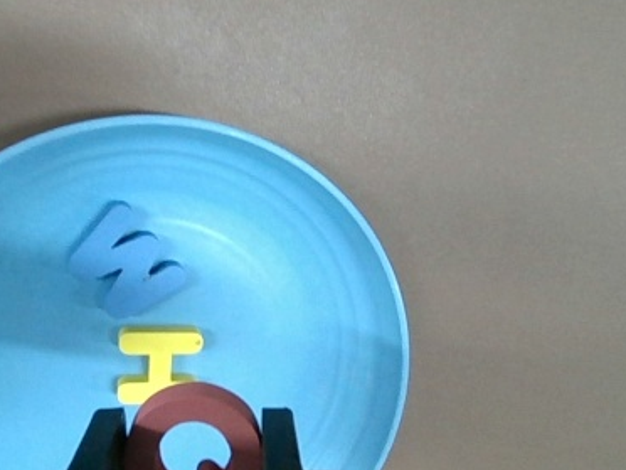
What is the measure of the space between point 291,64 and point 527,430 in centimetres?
19.8

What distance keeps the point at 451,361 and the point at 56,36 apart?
20.8 cm

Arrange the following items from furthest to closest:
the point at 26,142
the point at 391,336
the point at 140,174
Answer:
1. the point at 391,336
2. the point at 140,174
3. the point at 26,142

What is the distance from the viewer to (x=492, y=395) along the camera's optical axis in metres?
0.303

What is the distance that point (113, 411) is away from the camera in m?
0.155

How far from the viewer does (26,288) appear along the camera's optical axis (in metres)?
0.228

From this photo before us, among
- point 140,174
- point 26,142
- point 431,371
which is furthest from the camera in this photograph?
point 431,371

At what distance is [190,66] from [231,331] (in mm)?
103

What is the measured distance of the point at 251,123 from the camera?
0.243 m

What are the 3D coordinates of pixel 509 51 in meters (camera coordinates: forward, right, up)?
(0.266, 0.077, 0.073)

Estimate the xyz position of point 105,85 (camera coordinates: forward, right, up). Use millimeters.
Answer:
(224, -74, 54)

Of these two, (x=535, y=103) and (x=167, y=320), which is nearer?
(x=167, y=320)

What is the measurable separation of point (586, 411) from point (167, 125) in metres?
0.235

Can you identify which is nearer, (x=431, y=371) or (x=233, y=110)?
(x=233, y=110)

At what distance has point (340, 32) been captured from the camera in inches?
9.63

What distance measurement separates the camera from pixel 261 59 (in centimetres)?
23.8

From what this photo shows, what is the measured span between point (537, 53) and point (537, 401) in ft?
0.506

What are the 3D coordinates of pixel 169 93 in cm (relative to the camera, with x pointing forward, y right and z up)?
(23.2, -5.3, 5.2)

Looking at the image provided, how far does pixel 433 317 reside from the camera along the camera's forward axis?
11.24 inches

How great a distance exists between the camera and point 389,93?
256mm

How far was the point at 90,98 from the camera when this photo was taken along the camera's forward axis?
0.224 m

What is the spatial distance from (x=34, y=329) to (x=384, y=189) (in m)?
0.145
